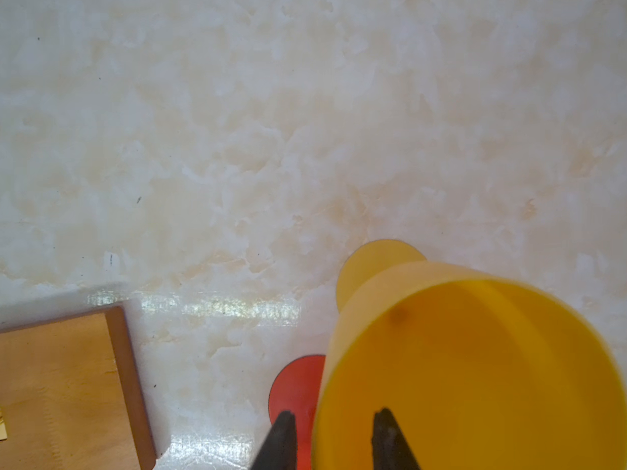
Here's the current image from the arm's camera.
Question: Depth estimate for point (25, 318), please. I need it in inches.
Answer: About 10.8 inches

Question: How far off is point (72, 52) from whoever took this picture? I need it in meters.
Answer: About 0.260 meters

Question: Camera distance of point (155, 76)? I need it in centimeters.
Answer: About 25.6 centimeters

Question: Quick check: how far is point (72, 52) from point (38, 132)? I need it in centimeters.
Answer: About 6.1 centimeters

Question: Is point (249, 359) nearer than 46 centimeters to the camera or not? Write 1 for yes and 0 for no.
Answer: 1

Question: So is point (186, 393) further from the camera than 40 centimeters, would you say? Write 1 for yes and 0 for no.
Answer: 0

